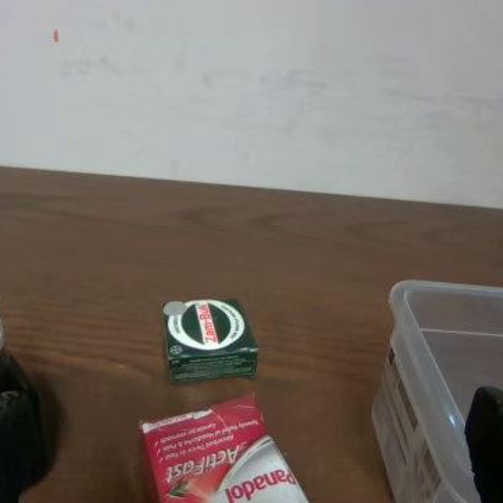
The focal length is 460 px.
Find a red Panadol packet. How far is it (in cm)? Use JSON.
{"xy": [214, 454], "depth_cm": 23.4}
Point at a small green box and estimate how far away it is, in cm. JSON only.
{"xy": [211, 343], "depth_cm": 31.9}
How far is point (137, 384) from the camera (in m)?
0.314
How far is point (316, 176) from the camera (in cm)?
61.1
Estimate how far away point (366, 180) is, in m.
0.614
